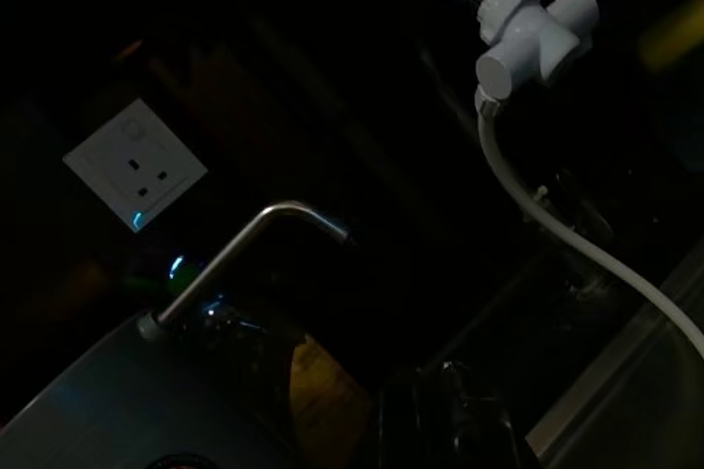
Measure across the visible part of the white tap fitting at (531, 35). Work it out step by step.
Real span: about 6.8 cm
Edge pixels: (487, 44), (593, 25)
Span in pixels = sqrt((593 - 487)^2 + (44 - 25)^2) = 108 px
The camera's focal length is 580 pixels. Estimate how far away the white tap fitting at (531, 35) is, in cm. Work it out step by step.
Depth = focal length * real span / span in pixels = 580 * 6.8 / 108 = 36.5 cm
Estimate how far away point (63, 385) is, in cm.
28.2
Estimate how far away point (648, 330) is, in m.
0.501
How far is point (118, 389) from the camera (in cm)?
29.2
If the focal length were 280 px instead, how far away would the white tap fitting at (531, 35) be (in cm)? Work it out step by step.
Depth = focal length * real span / span in pixels = 280 * 6.8 / 108 = 17.6 cm
